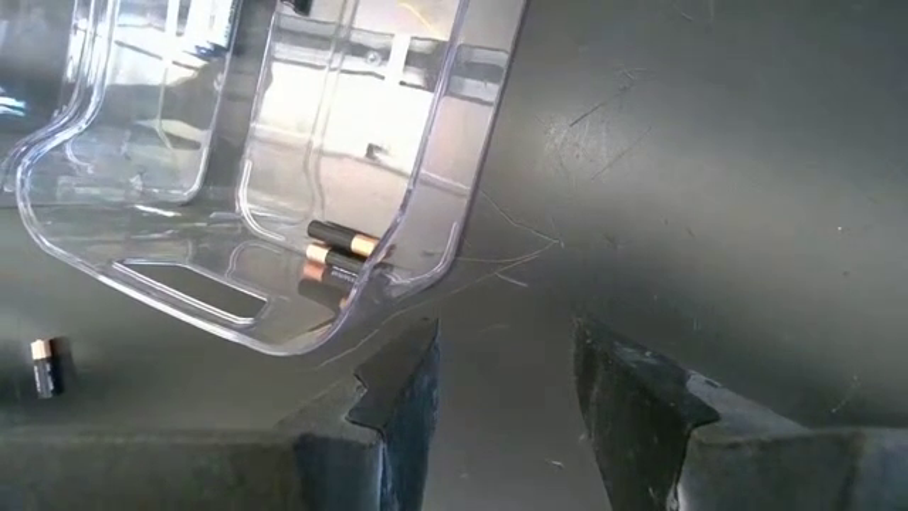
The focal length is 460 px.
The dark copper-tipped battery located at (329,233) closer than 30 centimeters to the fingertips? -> yes
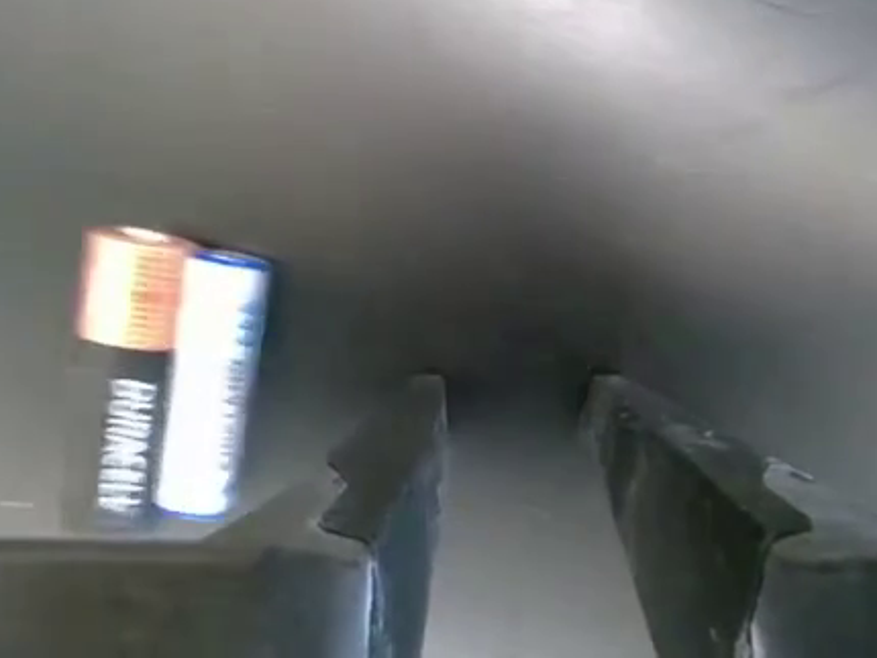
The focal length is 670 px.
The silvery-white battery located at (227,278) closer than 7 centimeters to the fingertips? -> yes
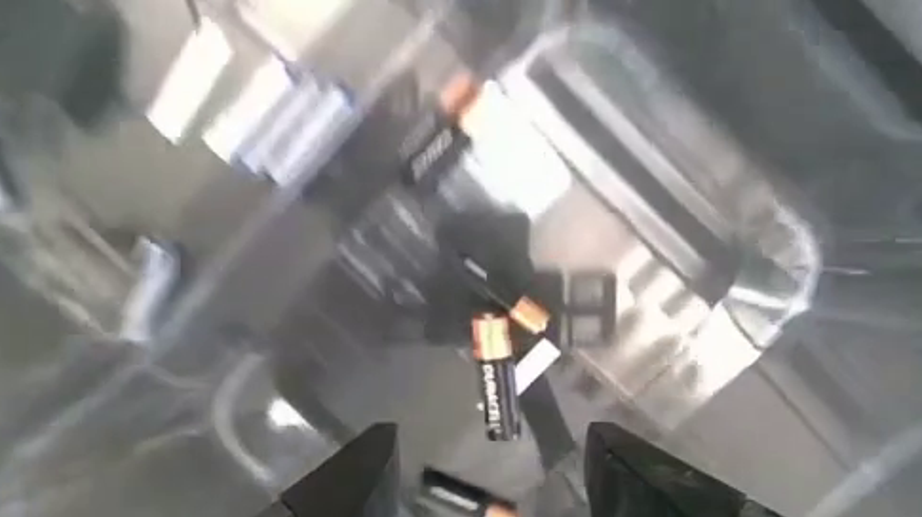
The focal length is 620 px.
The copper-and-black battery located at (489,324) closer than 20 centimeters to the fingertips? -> yes
